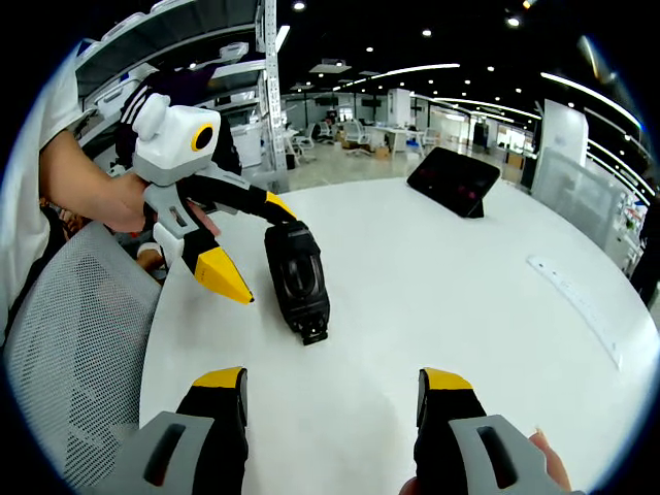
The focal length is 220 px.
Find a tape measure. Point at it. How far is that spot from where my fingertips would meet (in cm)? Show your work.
Where the fingertips would meet: at (339, 362), depth ≈ 12.5 cm
Tape measure: at (297, 279), depth ≈ 17.8 cm
Forward = object depth − fingertip depth = 17.8 − 12.5 = 5.3 cm
Right of the fingertips ≈ -3.3 cm
Down from the fingertips ≈ -4.7 cm
Distance = √(forward² + right² + down²) = √(5.3² + (-3.3)² + (-4.7)²) = 7.8 cm
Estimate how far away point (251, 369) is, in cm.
17.1
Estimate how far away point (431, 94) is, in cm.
422.5
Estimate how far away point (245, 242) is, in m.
0.346
